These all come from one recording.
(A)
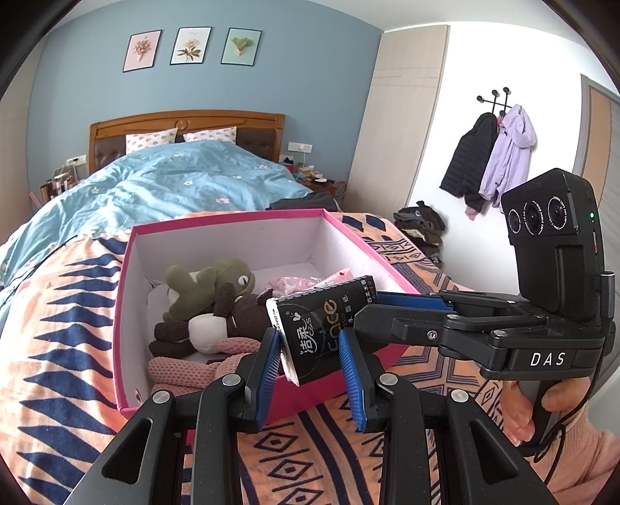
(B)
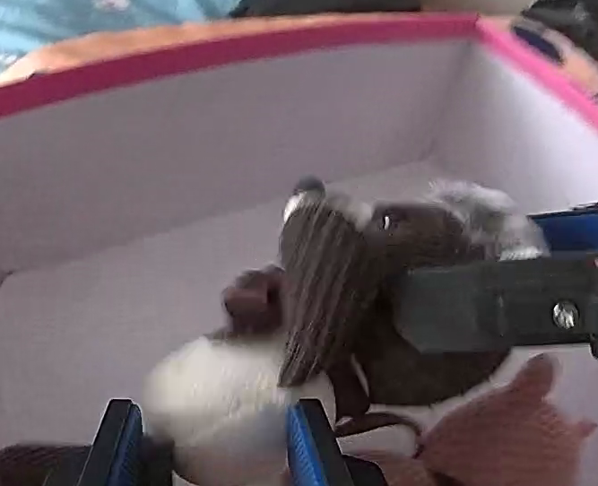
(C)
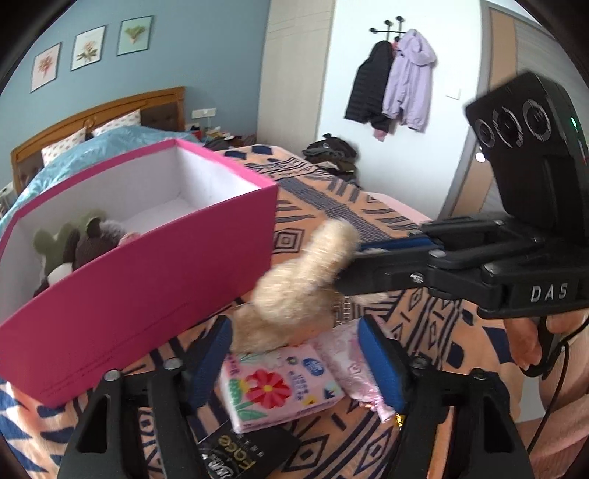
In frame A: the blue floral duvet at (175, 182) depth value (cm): 101.5
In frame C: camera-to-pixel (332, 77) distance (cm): 133.3
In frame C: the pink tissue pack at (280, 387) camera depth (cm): 12.4
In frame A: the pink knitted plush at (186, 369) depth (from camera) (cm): 19.0
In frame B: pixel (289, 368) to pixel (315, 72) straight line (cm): 17.5
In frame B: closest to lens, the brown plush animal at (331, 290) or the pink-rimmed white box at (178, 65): brown plush animal
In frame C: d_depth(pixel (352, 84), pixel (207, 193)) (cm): 97.4
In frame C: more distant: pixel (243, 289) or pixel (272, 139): pixel (272, 139)
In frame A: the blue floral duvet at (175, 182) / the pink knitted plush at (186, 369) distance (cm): 115.2
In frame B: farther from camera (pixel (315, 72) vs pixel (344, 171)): pixel (344, 171)
